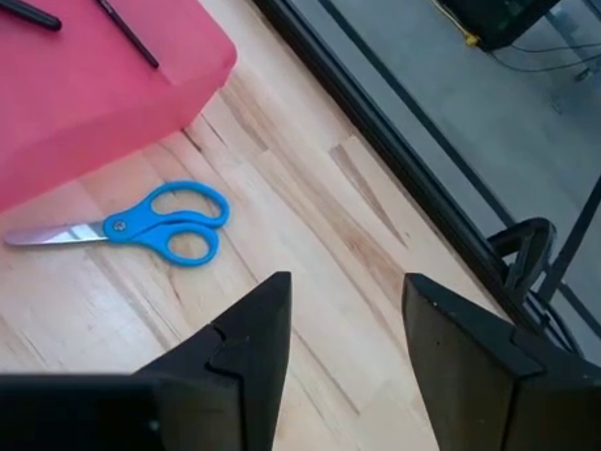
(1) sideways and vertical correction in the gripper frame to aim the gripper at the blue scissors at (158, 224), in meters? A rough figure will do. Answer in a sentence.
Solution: It's 0.10 meters left and 0.04 meters down in the gripper's frame.
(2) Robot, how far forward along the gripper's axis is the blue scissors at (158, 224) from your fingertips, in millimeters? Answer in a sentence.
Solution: Projected onto the approach axis, the distance from the fingertips to the blue scissors at (158, 224) comes to 149 millimeters.
